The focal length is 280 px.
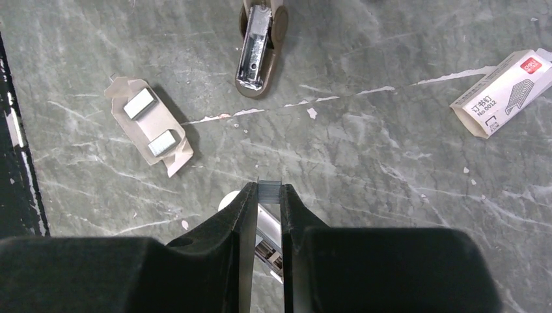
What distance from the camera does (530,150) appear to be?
0.661ft

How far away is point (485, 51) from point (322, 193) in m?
0.155

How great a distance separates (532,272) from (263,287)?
20.7 centimetres

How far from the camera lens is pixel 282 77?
0.217m

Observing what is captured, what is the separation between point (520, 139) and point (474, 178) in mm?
41

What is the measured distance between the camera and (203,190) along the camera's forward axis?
236 millimetres

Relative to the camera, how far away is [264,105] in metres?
0.222

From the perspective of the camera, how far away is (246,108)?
22.4 cm

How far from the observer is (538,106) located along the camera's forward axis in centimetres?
19.7

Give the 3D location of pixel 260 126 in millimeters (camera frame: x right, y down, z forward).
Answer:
(-17, -23, 224)

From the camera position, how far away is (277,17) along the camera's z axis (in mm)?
198

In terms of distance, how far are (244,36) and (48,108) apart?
187 millimetres

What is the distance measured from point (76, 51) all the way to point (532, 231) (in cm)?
38.9

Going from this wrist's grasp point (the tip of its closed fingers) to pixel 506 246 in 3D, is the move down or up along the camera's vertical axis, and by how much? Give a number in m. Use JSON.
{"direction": "down", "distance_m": 0.051}

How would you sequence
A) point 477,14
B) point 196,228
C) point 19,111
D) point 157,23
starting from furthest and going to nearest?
point 19,111 > point 157,23 > point 477,14 > point 196,228

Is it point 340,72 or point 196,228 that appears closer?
point 196,228

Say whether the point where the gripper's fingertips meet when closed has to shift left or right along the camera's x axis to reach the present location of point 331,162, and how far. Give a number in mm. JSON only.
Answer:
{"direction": "right", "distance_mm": 45}

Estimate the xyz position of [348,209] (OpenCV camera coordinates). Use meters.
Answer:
(0.053, 0.043, 0.223)

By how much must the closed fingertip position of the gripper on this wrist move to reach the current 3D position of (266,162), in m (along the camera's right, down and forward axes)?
(-0.006, -0.013, 0.078)

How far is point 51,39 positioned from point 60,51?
0.013 m

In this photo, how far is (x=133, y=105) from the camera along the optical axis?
22.8 centimetres

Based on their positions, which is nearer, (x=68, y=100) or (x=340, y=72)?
(x=340, y=72)

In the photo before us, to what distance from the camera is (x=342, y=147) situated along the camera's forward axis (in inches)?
8.58

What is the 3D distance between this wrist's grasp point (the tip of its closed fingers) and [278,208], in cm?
8.4

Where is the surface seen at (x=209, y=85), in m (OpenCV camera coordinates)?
(-0.057, -0.056, 0.225)

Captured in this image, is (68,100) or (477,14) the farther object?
(68,100)

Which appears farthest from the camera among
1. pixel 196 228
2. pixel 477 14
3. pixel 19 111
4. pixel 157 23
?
pixel 19 111
